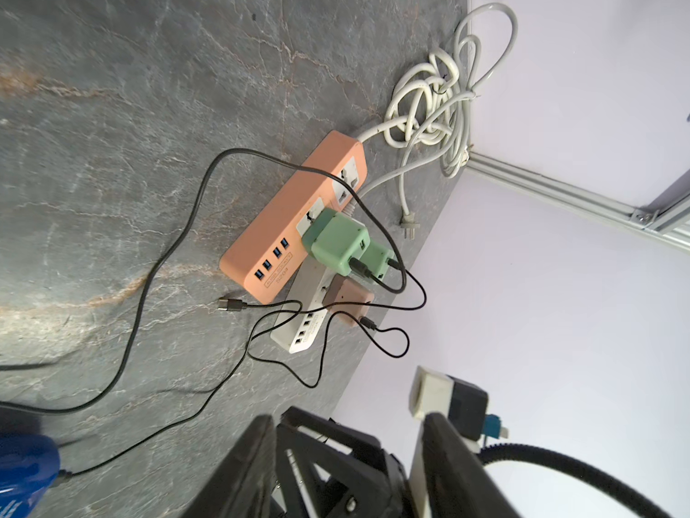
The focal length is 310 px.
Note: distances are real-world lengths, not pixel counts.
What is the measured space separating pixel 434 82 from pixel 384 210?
0.560 ft

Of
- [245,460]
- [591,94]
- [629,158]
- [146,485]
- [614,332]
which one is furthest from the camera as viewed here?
[614,332]

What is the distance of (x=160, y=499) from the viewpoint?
0.33 m

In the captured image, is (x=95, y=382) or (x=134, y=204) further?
(x=95, y=382)

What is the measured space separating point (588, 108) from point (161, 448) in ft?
2.39

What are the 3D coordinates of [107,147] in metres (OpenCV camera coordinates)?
(-0.121, -0.053, 0.154)

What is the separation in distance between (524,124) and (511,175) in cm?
15.5

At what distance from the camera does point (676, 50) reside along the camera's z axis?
0.37 metres

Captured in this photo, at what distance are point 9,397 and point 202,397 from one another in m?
0.16

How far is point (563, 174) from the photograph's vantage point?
681 mm

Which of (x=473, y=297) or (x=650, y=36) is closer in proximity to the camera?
(x=650, y=36)

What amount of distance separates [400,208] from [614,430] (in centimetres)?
60.0

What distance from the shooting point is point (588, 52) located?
0.43 m

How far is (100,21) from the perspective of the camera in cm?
13.3

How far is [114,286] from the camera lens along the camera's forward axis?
0.19 m

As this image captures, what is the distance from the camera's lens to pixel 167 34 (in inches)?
6.08

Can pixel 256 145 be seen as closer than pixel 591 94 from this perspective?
Yes

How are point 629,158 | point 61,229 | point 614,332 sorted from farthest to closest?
point 614,332, point 629,158, point 61,229

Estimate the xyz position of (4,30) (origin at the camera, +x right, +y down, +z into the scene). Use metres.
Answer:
(-0.128, -0.080, 0.114)

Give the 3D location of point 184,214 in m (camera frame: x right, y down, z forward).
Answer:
(-0.107, -0.028, 0.205)

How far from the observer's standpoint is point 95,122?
0.15 meters

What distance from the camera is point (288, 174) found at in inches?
10.57

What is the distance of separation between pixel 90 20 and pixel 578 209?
85.0cm
